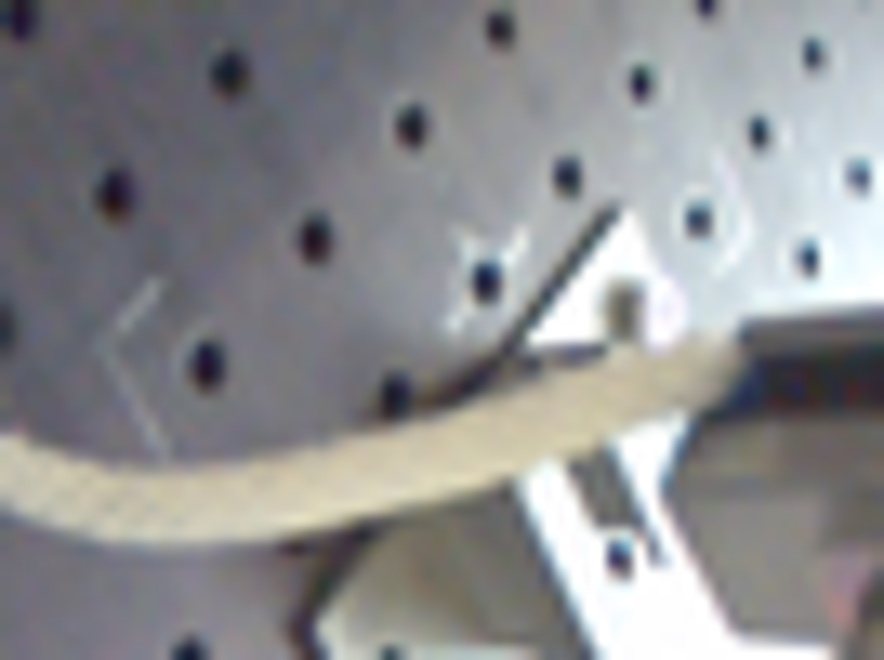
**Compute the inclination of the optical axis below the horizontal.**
54°

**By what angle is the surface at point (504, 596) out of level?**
89°

